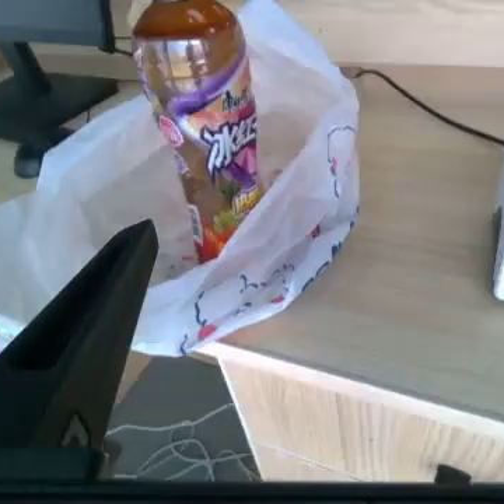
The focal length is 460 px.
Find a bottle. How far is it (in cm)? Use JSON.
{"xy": [191, 58], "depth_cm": 22.7}
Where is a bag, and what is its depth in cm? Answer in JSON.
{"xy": [11, 258], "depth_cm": 29.9}
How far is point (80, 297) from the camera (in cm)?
9.2
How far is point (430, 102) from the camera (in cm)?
53.5
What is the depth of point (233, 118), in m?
0.256
